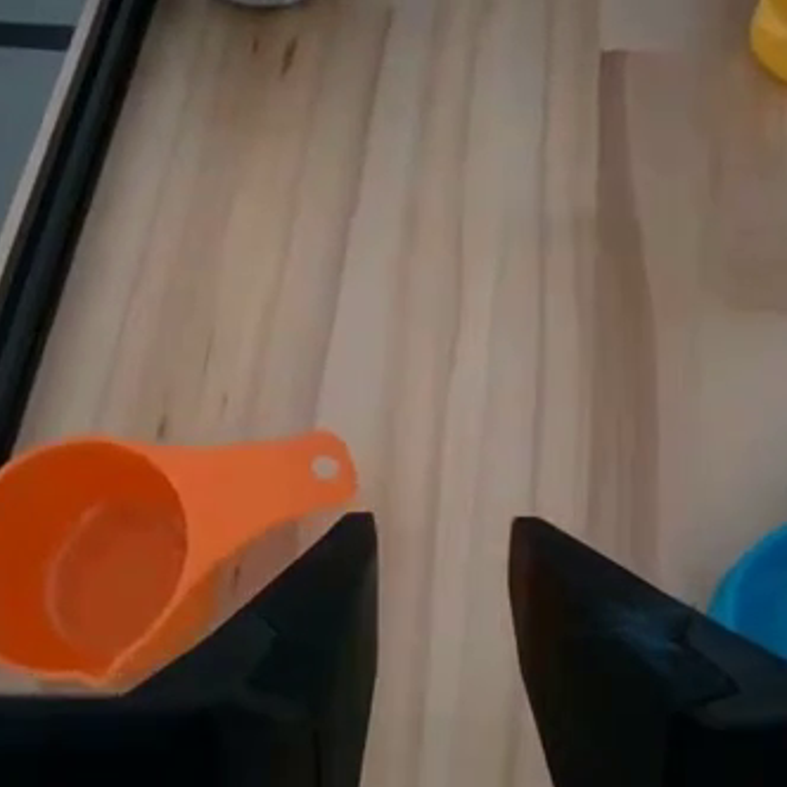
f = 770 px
Is the orange cup seen at (88,560) on the left or right of the gripper as seen in the photo? Answer: left
